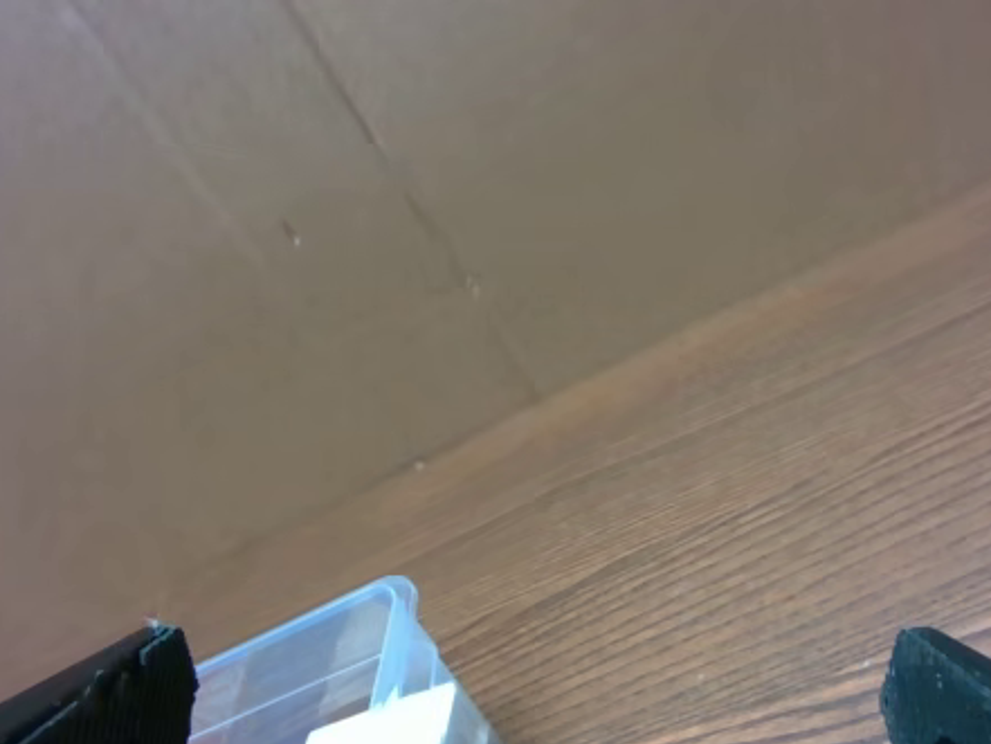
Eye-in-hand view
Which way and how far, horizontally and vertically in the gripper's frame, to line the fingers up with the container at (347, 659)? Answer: The gripper should go 9 centimeters left and 18 centimeters down.
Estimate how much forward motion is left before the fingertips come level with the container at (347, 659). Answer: That'd be 19 centimeters.
